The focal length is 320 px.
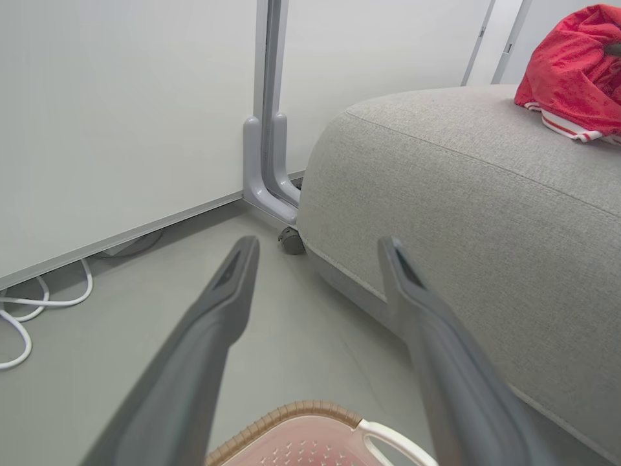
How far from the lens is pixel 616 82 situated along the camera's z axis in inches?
12.64

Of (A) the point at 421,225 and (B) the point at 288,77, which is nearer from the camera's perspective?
(A) the point at 421,225

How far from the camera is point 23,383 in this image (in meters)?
0.414

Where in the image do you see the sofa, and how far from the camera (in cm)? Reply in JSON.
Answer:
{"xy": [496, 213], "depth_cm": 30.0}

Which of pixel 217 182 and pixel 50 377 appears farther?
pixel 217 182

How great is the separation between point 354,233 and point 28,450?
18.09 inches

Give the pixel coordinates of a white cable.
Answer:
[11,323]

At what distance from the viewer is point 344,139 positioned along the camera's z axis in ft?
1.376

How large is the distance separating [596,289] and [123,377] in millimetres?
551

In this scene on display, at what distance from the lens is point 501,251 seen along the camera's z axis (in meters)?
0.302

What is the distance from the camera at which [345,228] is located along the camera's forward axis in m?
0.444

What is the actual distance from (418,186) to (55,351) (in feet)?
1.770

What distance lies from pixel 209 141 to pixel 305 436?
50.6cm

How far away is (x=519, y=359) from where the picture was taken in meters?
0.320

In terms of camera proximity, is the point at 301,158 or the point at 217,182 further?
the point at 301,158

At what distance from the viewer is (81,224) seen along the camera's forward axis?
0.495m

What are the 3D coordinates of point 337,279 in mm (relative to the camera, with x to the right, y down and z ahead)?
(46, 75, 515)

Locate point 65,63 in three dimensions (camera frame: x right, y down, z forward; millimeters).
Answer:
(-302, -209, 385)

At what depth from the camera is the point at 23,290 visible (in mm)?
519
